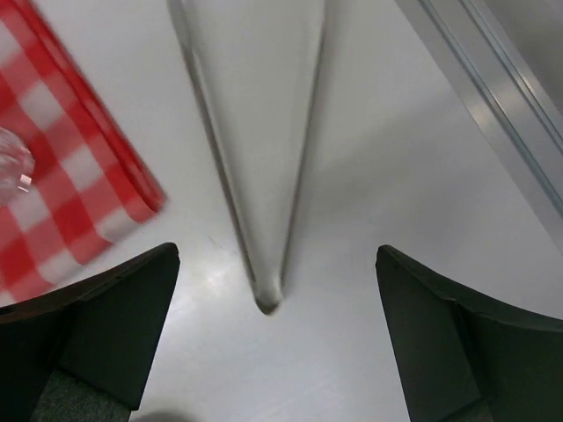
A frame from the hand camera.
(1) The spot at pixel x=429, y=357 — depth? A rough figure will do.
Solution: 4 inches
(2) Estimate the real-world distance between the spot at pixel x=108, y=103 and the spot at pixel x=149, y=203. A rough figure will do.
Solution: 4 inches
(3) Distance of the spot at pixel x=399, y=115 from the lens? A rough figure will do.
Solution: 11 inches
